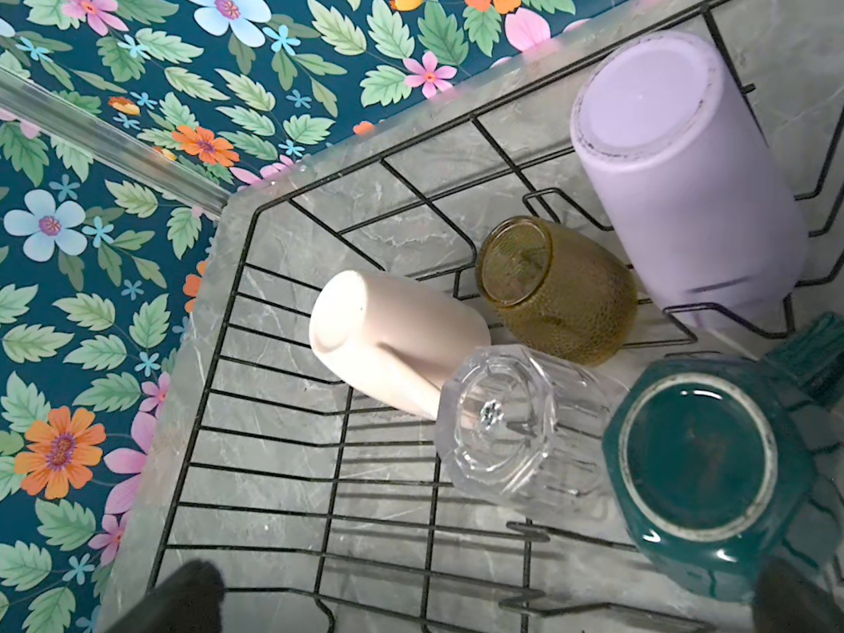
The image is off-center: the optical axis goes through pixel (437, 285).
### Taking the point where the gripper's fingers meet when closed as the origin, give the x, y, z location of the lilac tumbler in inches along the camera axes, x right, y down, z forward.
[3.0, -3.4, 4.1]

